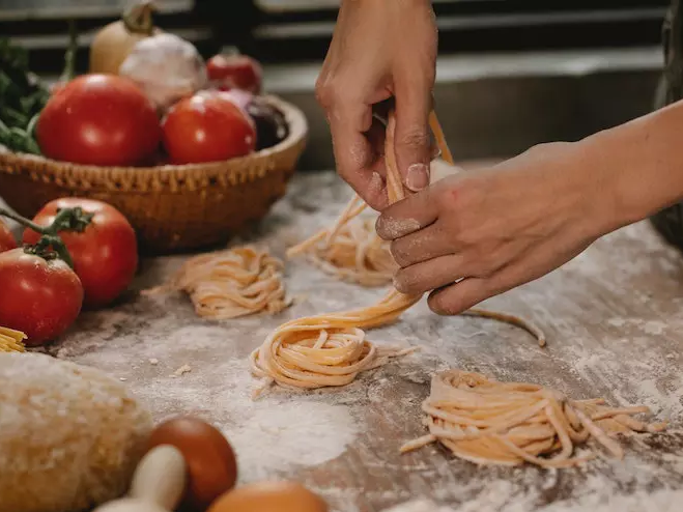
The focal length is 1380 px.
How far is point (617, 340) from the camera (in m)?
0.89
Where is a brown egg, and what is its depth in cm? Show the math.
Location: (200, 458)
Edge pixels: (175, 418), (221, 494)
Apparent size = √((221 − 175)² + (494 − 418)²) = 89 px
Physical size ≈ 4.5 cm
Distance from the camera = focal length × physical size / apparent size = 1380 × 4.5 / 89 = 69.8 cm
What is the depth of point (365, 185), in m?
0.85
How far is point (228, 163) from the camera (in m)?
0.98
